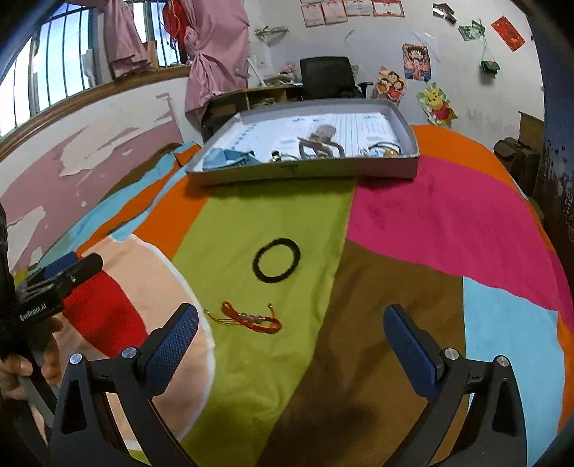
Question: How far back from the lens is the tray at (305, 172) in cm?
Answer: Around 26.6cm.

Question: Ranking the spot at (106, 233) and the spot at (396, 240) by distance from the camera, which comes out farther?
Answer: The spot at (106, 233), it's more distant.

